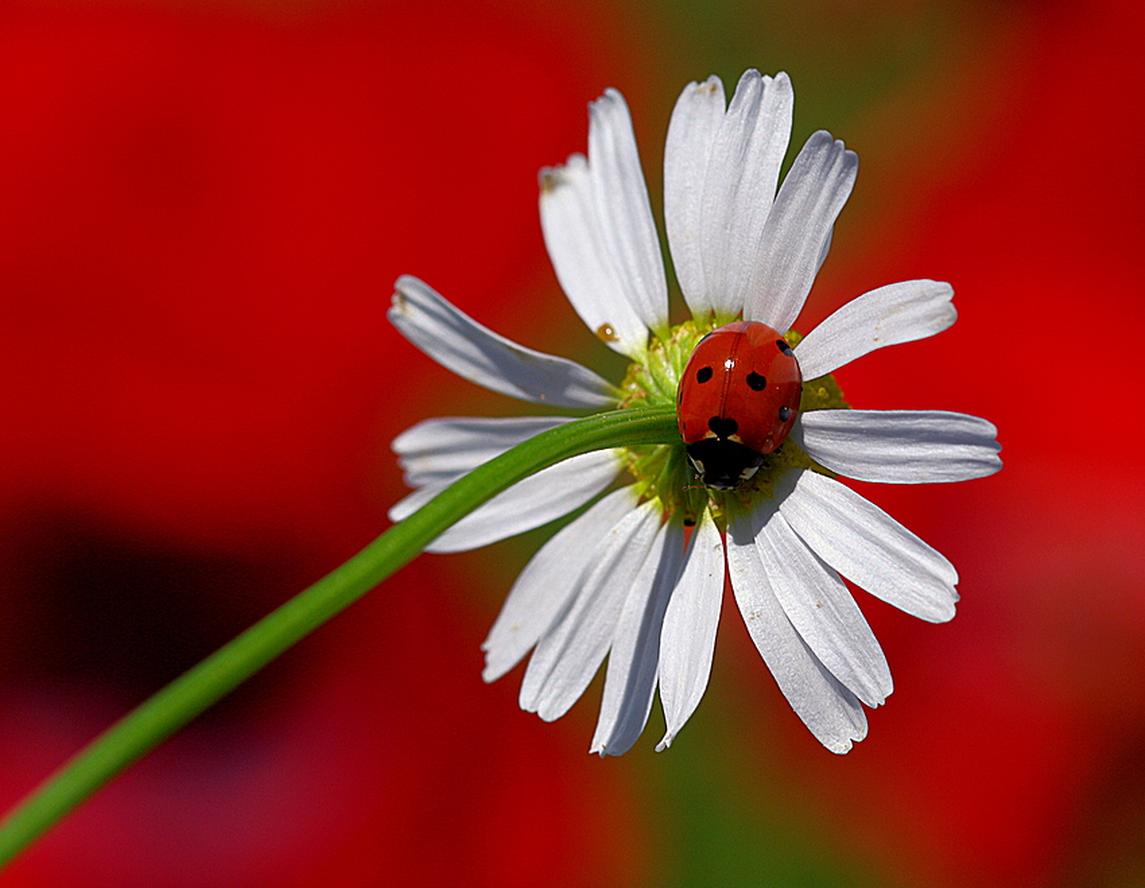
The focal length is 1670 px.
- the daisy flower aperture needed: 27 millimetres
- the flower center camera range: 73 millimetres
